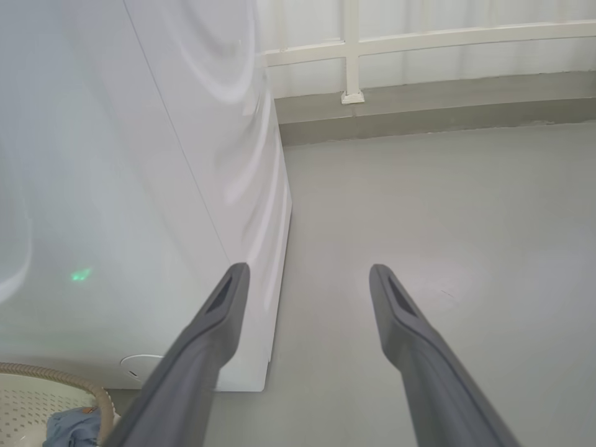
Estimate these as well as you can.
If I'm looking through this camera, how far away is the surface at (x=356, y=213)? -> Its depth is about 71.0 centimetres.
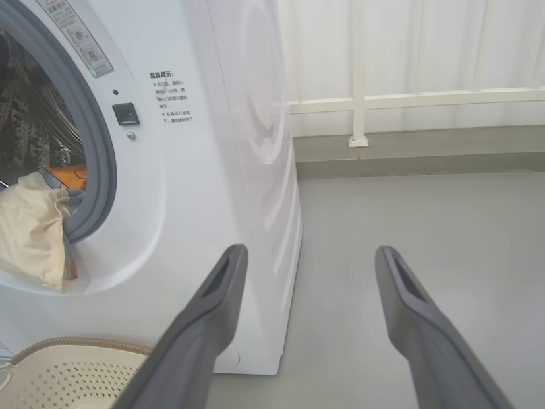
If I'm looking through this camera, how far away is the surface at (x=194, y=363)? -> Its depth is about 6.8 centimetres.
